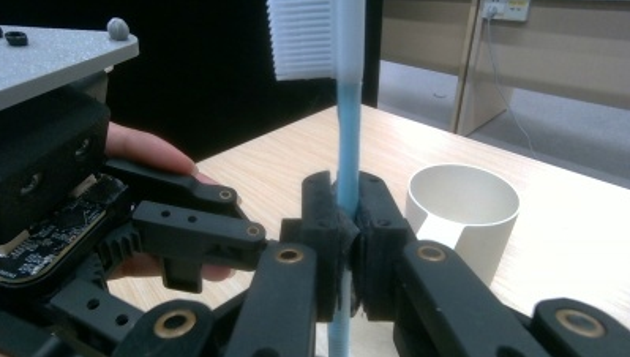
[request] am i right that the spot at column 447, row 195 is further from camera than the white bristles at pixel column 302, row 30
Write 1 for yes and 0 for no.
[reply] 1
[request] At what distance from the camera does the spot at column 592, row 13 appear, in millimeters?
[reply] 1168 mm
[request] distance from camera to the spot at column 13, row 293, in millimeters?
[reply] 93 mm
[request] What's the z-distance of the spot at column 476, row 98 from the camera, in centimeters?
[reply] 159.5 cm
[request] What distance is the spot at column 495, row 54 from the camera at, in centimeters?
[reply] 140.9 cm
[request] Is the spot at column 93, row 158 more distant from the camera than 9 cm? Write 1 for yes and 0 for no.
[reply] 1
